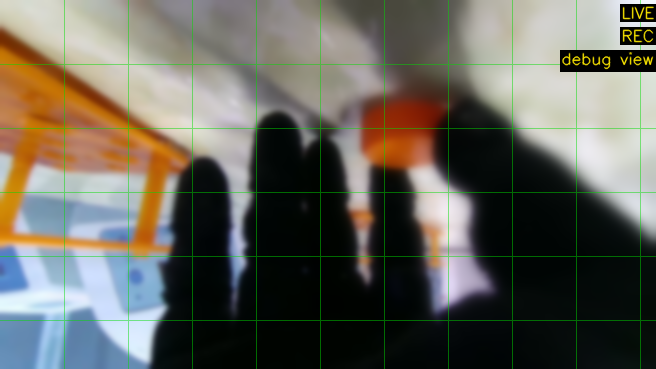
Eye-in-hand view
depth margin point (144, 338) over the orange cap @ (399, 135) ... 44 centimeters.
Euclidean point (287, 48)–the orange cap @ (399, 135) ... 4 centimeters.
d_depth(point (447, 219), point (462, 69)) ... 27 centimeters.
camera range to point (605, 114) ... 9 centimeters.
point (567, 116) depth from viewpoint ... 10 centimeters.
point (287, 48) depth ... 7 centimeters.
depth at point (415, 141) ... 9 centimeters.
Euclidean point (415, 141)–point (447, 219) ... 29 centimeters.
